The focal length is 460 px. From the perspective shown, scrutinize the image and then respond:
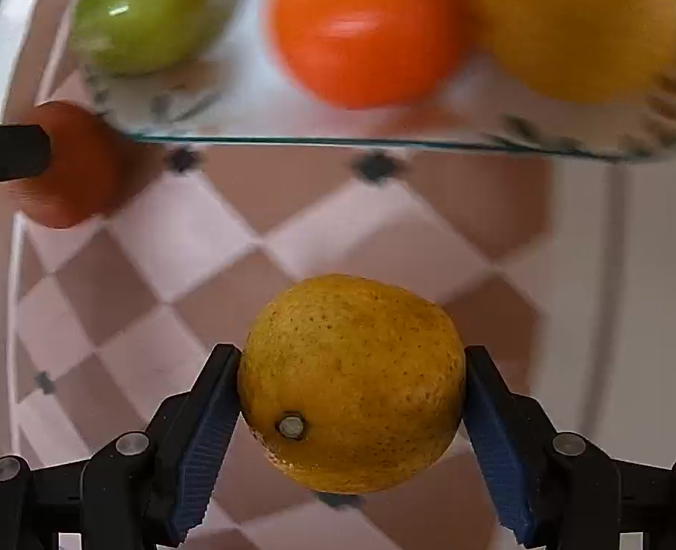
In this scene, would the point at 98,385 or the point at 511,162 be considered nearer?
the point at 511,162

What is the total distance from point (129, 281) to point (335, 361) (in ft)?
0.422

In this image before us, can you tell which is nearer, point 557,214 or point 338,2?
point 338,2

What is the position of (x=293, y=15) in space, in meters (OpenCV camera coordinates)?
(-0.012, -0.067, 0.105)

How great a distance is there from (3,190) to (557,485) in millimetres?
296

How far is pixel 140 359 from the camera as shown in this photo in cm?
18.0

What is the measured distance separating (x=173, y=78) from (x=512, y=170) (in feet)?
0.440

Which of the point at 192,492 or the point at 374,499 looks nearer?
the point at 192,492

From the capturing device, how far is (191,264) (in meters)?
0.172

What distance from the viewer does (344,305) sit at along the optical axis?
96 mm

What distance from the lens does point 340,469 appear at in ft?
0.300

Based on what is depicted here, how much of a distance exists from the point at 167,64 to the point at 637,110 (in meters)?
0.160

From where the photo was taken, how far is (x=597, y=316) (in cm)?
12.8

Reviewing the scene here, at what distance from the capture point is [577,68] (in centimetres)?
8.6

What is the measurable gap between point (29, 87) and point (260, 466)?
249 mm

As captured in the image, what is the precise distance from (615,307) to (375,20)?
11.1 cm

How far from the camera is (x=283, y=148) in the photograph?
0.161 metres

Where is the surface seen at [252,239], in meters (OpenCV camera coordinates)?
(-0.031, -0.013, 0.164)

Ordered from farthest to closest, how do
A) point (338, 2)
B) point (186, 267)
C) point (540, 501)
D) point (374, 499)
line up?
point (186, 267) → point (374, 499) → point (338, 2) → point (540, 501)

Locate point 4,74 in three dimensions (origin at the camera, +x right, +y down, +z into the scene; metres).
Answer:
(-0.232, -0.131, 0.229)

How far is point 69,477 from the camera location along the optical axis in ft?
0.231

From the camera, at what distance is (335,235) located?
0.506 ft

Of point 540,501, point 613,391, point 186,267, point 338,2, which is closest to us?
point 540,501
